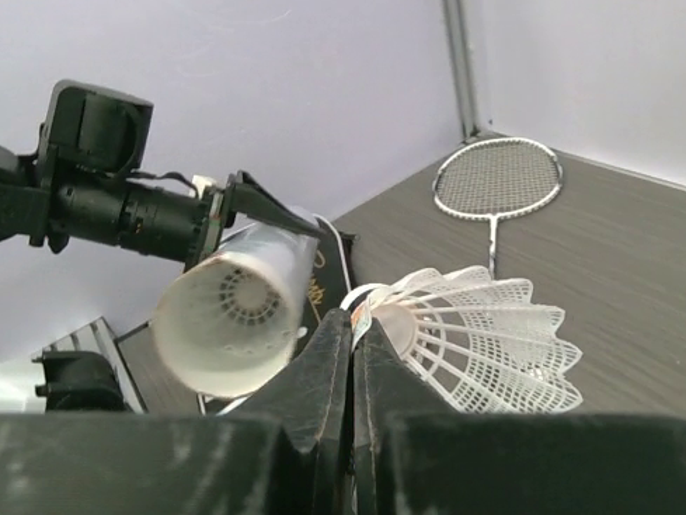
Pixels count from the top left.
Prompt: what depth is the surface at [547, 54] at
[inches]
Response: 32.1 in

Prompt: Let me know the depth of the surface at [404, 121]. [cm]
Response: 97.2 cm

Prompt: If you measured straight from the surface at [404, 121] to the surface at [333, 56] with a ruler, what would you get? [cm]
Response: 18.7 cm

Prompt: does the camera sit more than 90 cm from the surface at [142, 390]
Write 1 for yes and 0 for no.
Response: 0

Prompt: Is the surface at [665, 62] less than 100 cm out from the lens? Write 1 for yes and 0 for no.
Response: 1

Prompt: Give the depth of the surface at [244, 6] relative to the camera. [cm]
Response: 75.2 cm

